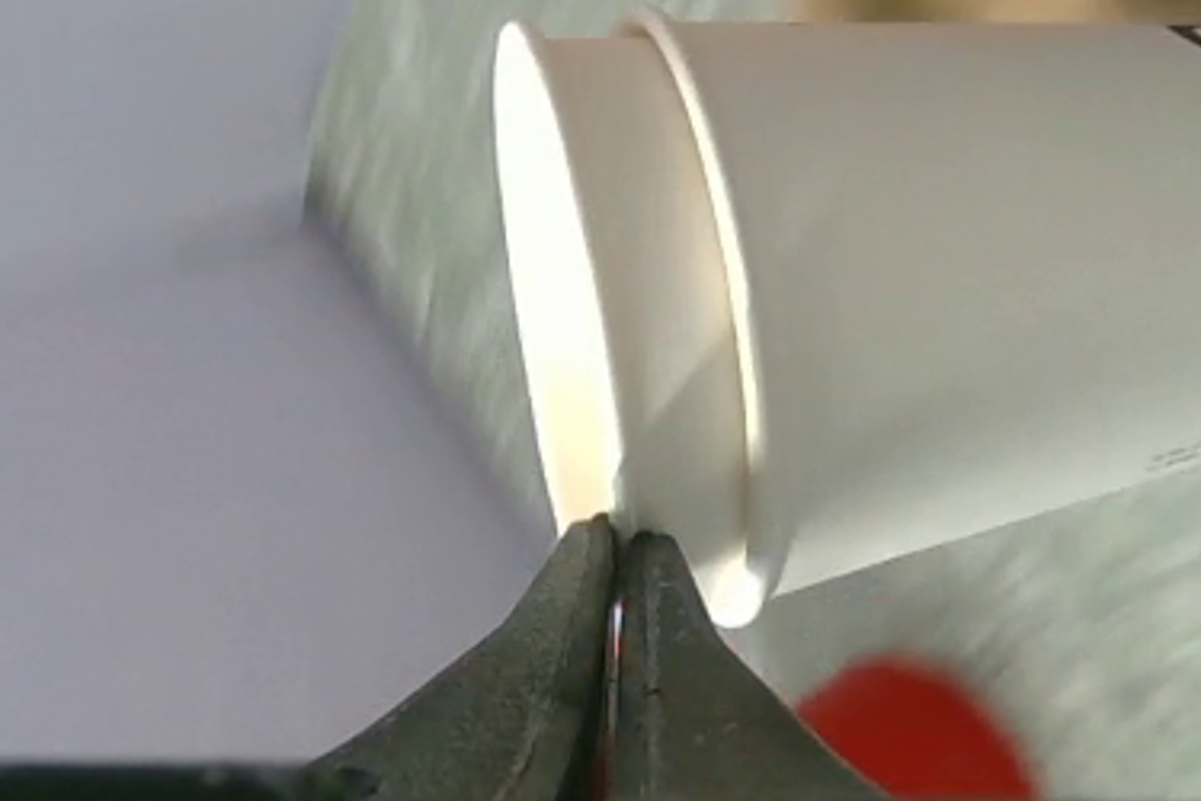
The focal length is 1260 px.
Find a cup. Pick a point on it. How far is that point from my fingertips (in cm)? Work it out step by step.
Where the fingertips would meet: pixel (631, 554), depth ≈ 14.9 cm
Cup: pixel (872, 293), depth ≈ 15.1 cm
Forward = object depth - fingertip depth = 15.1 - 14.9 = 0.2 cm
Right of the fingertips ≈ 2.9 cm
Down from the fingertips ≈ -3.1 cm
Straight-line distance = √(forward² + right² + down²) = √(0.2² + 2.9² + (-3.1)²) = 4.2 cm
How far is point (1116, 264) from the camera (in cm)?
16.4
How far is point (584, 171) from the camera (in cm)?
14.3
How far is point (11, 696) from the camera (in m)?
0.520
